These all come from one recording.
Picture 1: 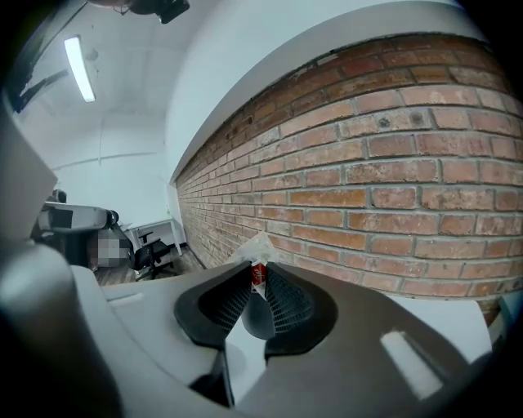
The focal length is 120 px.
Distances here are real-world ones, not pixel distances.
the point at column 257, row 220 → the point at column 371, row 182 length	0.41 m
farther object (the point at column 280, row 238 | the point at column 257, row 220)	The point at column 257, row 220
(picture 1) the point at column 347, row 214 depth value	0.26 m
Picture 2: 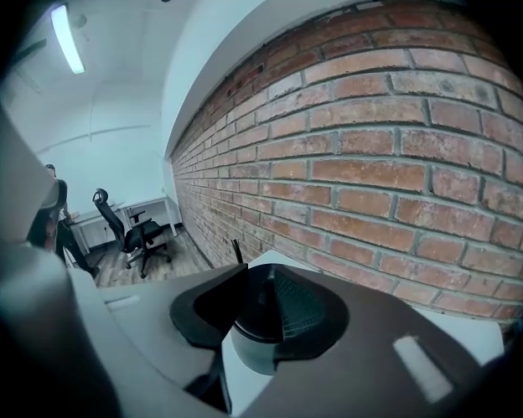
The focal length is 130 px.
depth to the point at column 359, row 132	0.16 m
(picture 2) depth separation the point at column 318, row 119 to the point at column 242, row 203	0.28 m
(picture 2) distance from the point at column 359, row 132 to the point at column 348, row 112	0.04 m
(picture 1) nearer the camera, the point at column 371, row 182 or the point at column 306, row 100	The point at column 371, row 182
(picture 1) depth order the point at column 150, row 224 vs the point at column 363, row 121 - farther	The point at column 150, row 224
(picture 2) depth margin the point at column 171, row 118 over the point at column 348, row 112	0.50 m
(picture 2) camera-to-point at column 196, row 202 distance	0.99 m
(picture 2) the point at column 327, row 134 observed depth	0.21 m
